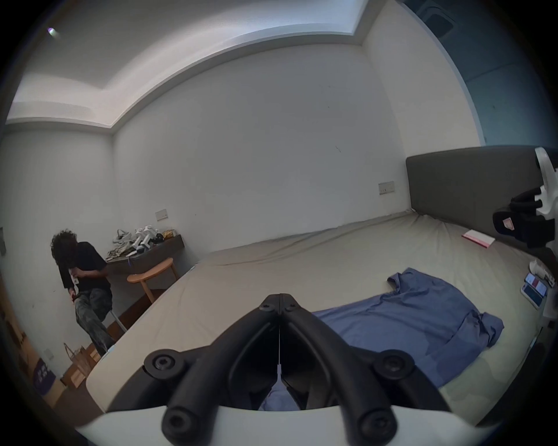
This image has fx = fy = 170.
The depth of the spot at pixel column 277, row 91 is 1128 millimetres.
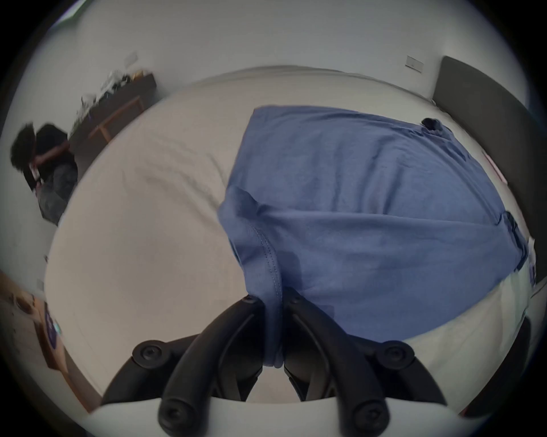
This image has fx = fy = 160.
The depth of the spot at pixel column 327, row 224 is 140 millimetres.
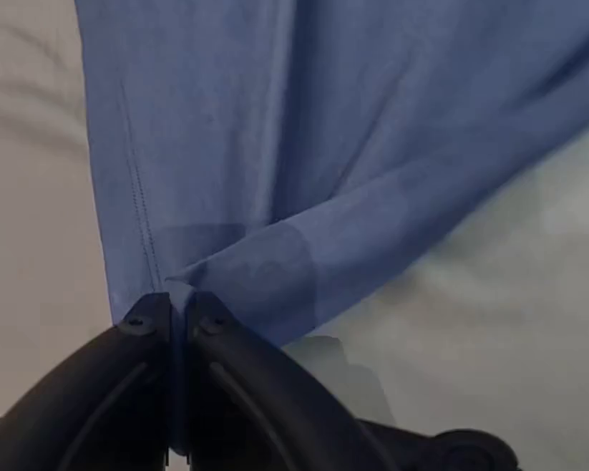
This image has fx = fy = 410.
The depth of the spot at pixel column 129, row 182 is 156 millimetres.
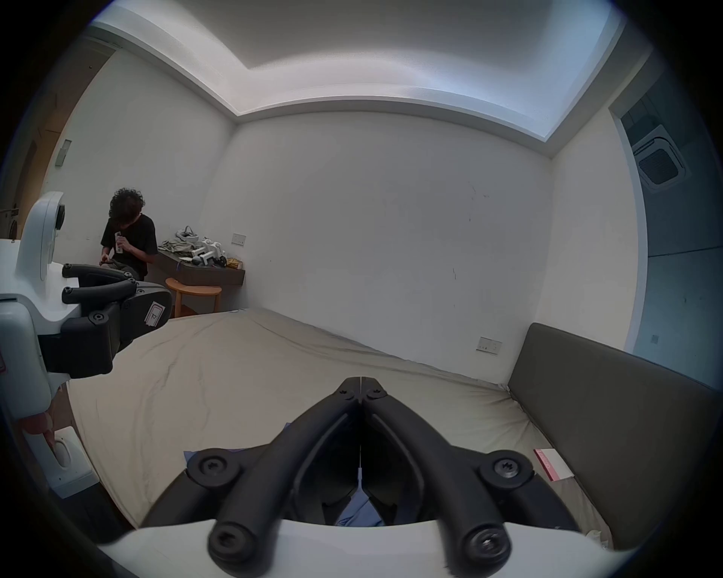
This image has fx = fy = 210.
The depth of the spot at pixel column 387, row 264 is 1418 millimetres.
